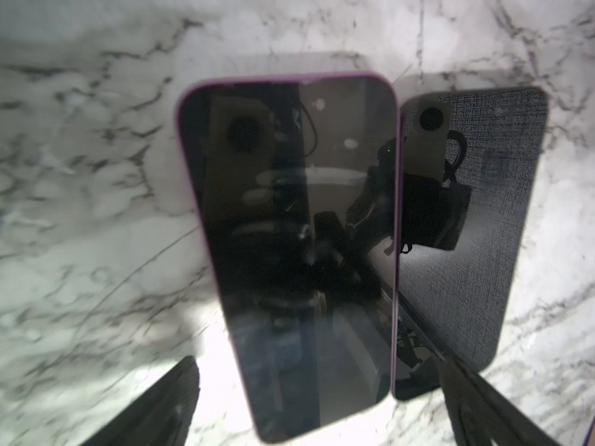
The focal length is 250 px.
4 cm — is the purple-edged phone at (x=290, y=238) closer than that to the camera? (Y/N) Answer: N
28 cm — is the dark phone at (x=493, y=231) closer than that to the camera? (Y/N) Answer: Y
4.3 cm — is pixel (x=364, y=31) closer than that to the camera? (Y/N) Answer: N
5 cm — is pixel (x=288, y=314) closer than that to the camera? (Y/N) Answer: N
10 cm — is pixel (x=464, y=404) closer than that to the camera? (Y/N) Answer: Y
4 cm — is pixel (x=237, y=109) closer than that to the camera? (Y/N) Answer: N
